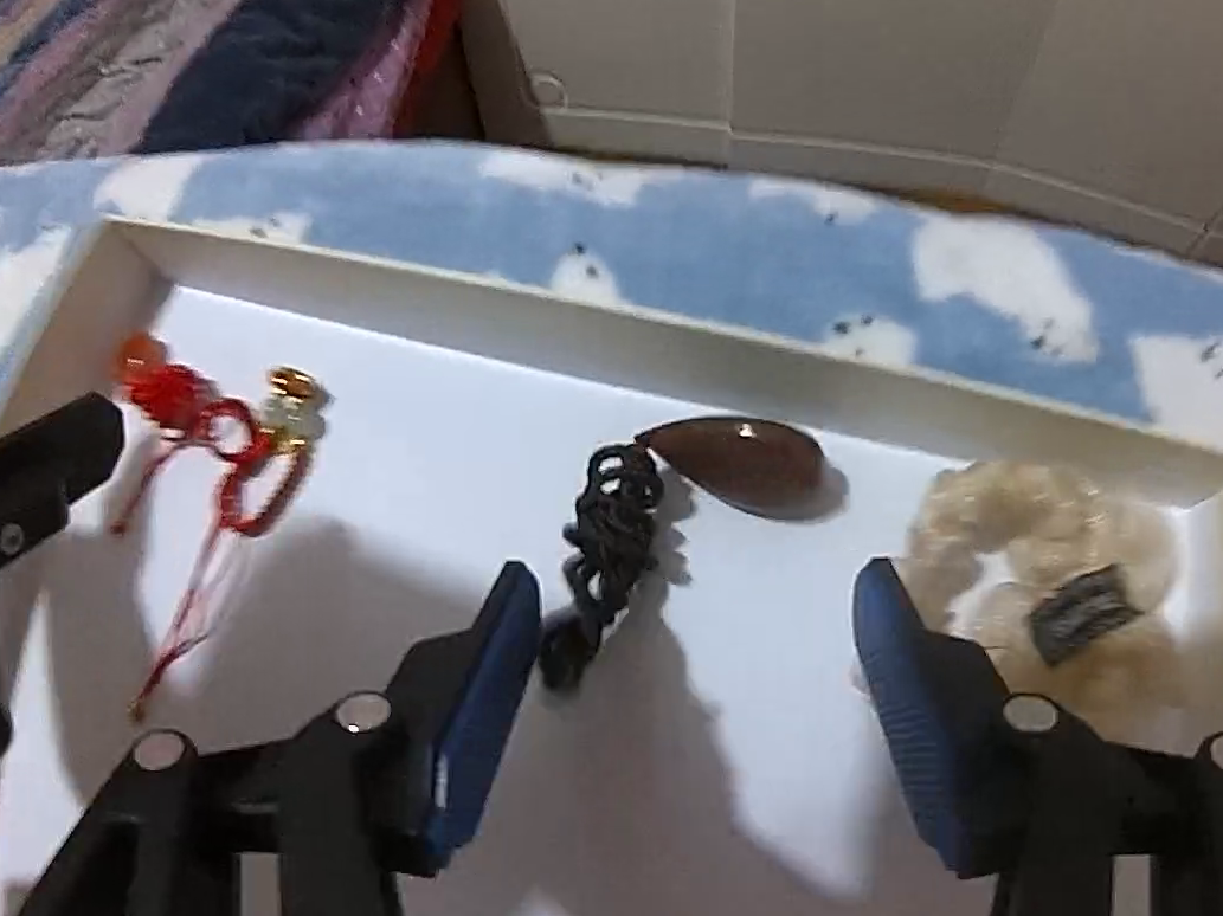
[request] Work out whether the dark brown drop-shaped pendant at (739, 464) or the cream fluffy scrunchie at (1035, 552) is the more distant one. Reply in plain English.
[reply] Farther: the dark brown drop-shaped pendant
[request] Tell me how long the dark brown drop-shaped pendant at (739, 464) is, end to end. (Unit: centimeters) Reply in plain English.
[reply] 4.8 centimeters, roughly.
[request] Estimate the dark brown drop-shaped pendant at (739, 464)'s real width, not how big it looks in the image. (Unit: centimeters) Reply in plain English.
[reply] I'd estimate 2.0 centimeters.
